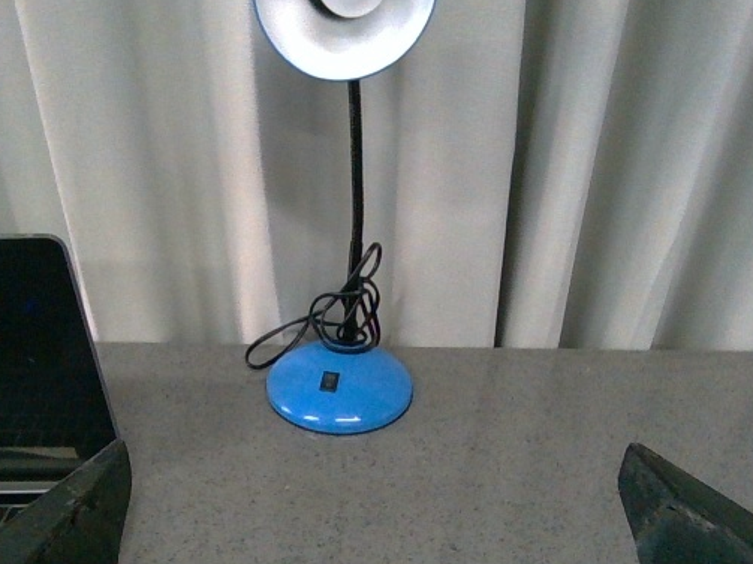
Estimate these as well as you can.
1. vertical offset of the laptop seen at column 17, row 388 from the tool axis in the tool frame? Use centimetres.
down by 18.8 centimetres
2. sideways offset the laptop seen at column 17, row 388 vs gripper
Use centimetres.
left by 22.6 centimetres
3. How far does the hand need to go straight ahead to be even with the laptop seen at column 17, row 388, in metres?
0.275 metres
